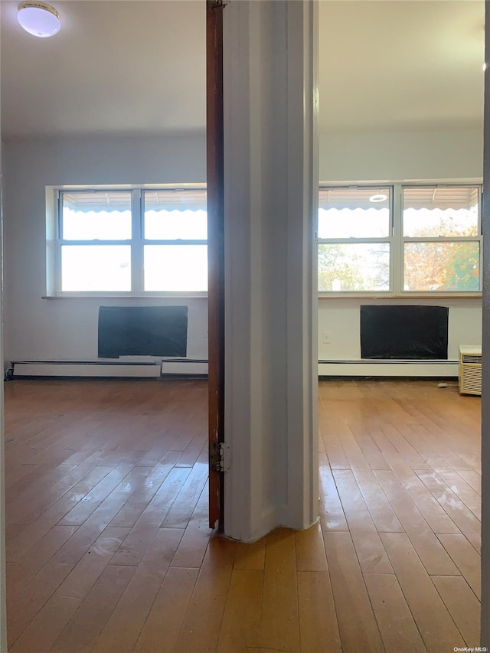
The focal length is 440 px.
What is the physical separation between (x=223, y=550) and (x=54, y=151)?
16.3ft

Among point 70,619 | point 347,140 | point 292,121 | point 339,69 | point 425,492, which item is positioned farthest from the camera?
point 347,140

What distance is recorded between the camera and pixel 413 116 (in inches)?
172

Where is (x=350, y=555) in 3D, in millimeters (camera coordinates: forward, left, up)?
(1467, -354, -770)

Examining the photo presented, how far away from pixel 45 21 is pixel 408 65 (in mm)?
2653

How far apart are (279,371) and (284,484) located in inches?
16.9

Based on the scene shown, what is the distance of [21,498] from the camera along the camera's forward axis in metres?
1.91

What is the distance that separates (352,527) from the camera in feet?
5.42

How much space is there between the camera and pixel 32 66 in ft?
11.3

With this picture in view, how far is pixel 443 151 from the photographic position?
4.73m

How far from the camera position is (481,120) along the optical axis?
14.5 ft

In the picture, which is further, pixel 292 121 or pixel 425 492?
pixel 425 492

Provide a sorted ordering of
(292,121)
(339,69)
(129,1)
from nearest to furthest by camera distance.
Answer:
(292,121) < (129,1) < (339,69)

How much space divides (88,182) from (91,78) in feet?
5.04

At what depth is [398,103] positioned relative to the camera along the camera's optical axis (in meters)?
4.09

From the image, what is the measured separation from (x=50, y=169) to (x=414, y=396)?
15.3 ft

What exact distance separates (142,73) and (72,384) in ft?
10.3

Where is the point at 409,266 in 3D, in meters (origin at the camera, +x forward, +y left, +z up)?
(4.92, -1.86, 0.68)

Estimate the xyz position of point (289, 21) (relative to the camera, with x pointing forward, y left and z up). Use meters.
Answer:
(1.57, -0.16, 1.10)

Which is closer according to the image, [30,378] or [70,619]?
[70,619]

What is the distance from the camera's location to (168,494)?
6.41 ft

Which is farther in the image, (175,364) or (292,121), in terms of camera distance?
(175,364)

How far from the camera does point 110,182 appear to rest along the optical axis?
499cm
